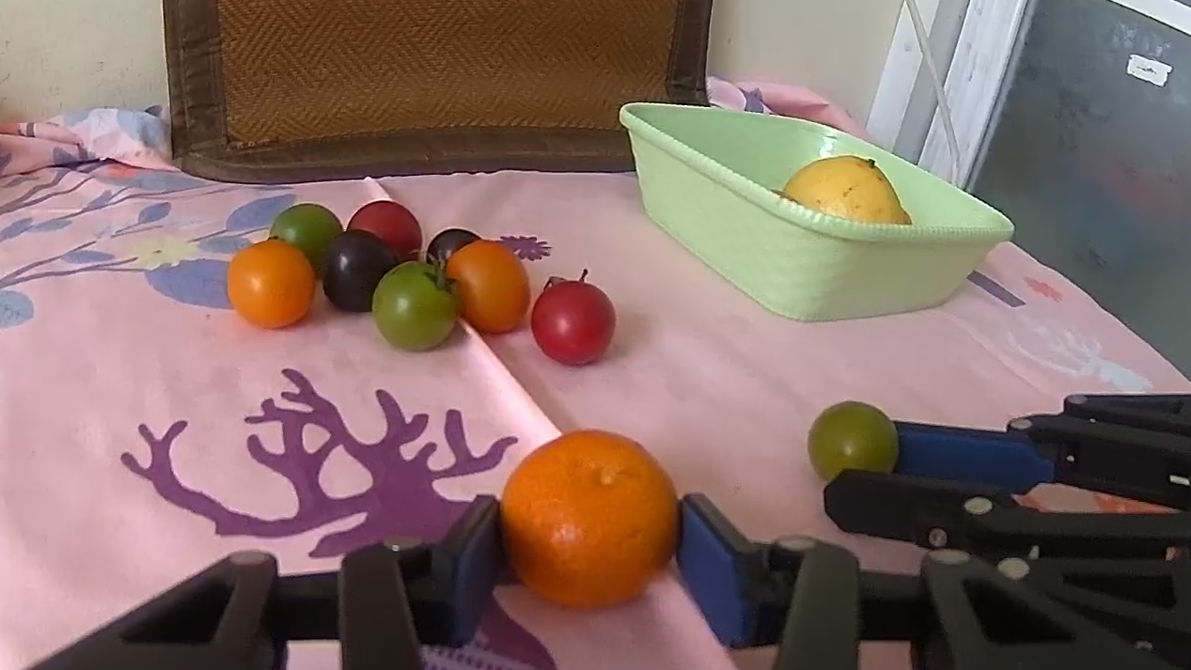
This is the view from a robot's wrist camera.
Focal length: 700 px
If I crop a thin strip at a time from the right side, which of the orange near <588, 518> or the green tomato near <852, 443> stays in the picture longer?
=> The orange
Which side should I shove the green basket near <808, 276> from, right or left, so it slides out of the frame across the closer side edge?
=> Left
